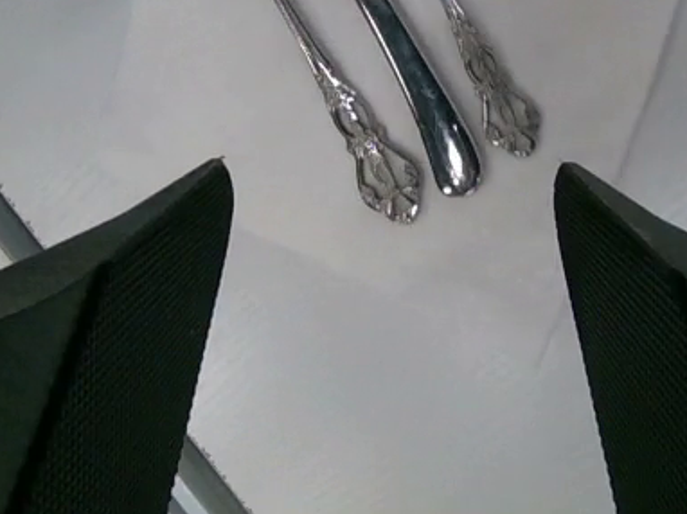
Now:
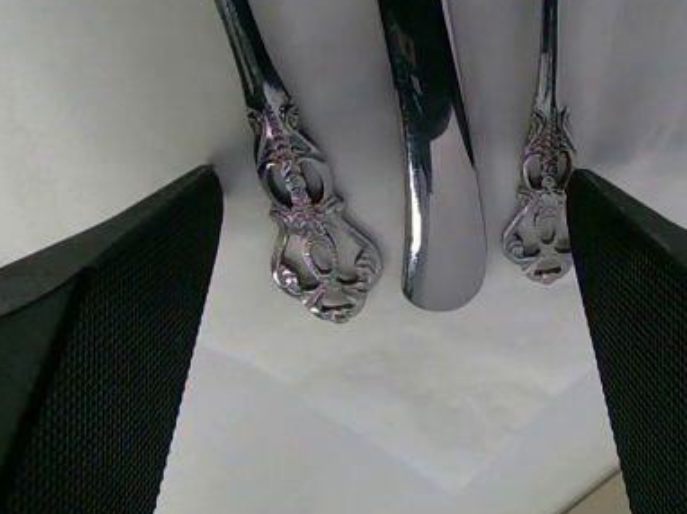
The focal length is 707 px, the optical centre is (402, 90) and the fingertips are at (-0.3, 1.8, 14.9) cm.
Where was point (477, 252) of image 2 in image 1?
[468, 141]
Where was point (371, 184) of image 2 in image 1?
[394, 113]
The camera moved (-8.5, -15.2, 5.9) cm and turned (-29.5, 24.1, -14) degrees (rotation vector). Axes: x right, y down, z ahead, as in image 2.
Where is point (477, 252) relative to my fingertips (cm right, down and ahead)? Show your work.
Match in image 1: (468, 141)
Lens distortion: small
With the camera's turn undone = (468, 141) rotated by (29.5, -24.1, 14) degrees = (183, -280)
Disparity in y = -280 − 252 = -532 px
Pixels from centre = -280 − 90 = -370 px
Depth = (focal length × move down − pixels from centre × move ahead) ÷ disparity = (707 × (-15.2) − (-370) × 5.9) ÷ (-532) = (-10746.4 − (-2183)) ÷ (-532) = -8563.4 ÷ (-532) = 16.1 cm
Right of the camera = (x − centre x) × depth ÷ focal length = (477 − 402) × 16.1 ÷ 707 = 1.7 cm
Down from the camera = (y − centre y) × depth ÷ focal length = (252 − 90) × 16.1 ÷ 707 = 3.7 cm
Offset = (right, down, depth) − fingertips = (1.7, 3.7, 16.1) − (-0.3, 1.8, 14.9) = (2.0, 1.9, 1.2) cm
Between the fingers? no
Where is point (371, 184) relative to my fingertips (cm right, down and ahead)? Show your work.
Match in image 1: (394, 113)
Lens distortion: small
With the camera's turn undone = (394, 113) rotated by (29.5, -24.1, 14) degrees = (94, -350)
Disparity in y = -350 − 184 = -534 px
Pixels from centre = -350 − 90 = -440 px
Depth = (focal length × move down − pixels from centre × move ahead) ÷ disparity = (707 × (-15.2) − (-440) × 5.9) ÷ (-534) = (-10746.4 − (-2596)) ÷ (-534) = -8150.4 ÷ (-534) = 15.3 cm
Right of the camera = (x − centre x) × depth ÷ focal length = (371 − 402) × 15.3 ÷ 707 = -0.7 cm
Down from the camera = (y − centre y) × depth ÷ focal length = (184 − 90) × 15.3 ÷ 707 = 2.0 cm
Offset = (right, down, depth) − fingertips = (-0.7, 2.0, 15.3) − (-0.3, 1.8, 14.9) = (-0.4, 0.2, 0.4) cm
Between the fingers? yes
